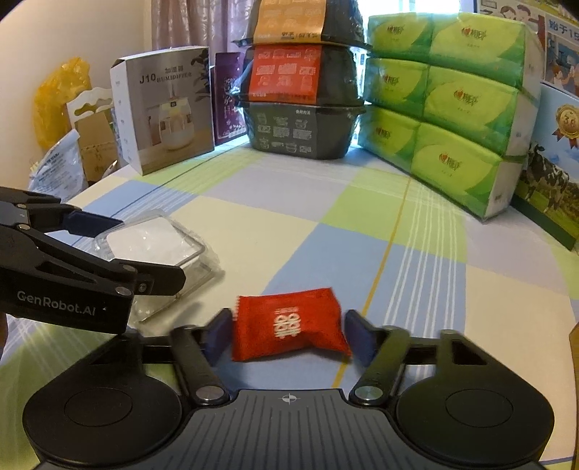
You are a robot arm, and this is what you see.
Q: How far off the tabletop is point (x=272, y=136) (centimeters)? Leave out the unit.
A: 2.9
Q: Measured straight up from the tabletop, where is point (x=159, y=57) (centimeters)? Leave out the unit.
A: 17.2
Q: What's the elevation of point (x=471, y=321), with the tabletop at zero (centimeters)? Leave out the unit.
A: 0.0
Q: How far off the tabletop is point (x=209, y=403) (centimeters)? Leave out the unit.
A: 8.0
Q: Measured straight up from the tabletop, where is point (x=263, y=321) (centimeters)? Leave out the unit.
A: 1.7
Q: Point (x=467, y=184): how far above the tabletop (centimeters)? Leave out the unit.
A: 3.5
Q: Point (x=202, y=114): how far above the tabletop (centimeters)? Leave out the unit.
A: 7.0
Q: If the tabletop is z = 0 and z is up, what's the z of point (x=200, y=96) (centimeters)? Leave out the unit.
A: 10.0
